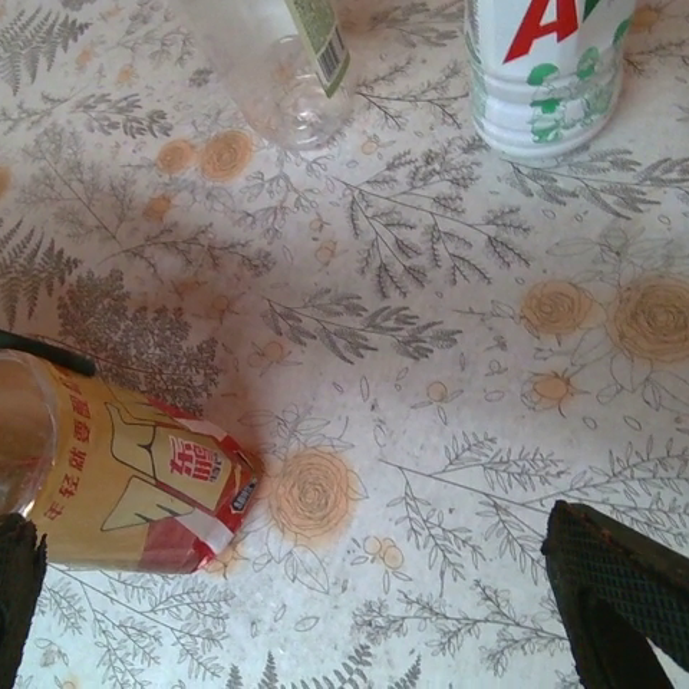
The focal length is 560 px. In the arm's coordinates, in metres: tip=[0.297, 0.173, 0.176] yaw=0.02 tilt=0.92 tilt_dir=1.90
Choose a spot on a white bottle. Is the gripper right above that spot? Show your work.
White bottle: at (544, 56)
Spot straight below the gripper: (435, 559)
Gap right in the image ≈ 0.074 m
Gap up in the image ≈ 0.180 m
Image right, in the arm's axes = (cos(yaw), sin(yaw)) = (cos(0.02), sin(0.02)) = (1.000, 0.020)
Image up, in the arm's axes = (-sin(yaw), cos(yaw)) = (-0.020, 1.000)
Move = gap right · image right + gap up · image up = 0.074 · (1.000, 0.020) + 0.180 · (-0.020, 1.000) = (0.070, 0.181) m
Target = tip + move = (0.297, 0.173) + (0.070, 0.181) = (0.367, 0.354) m
Distance to move = √(0.070² + 0.181²) = 0.194 m
Lined up (within 0.02 m)? 0.194 ≥ 0.02, so no
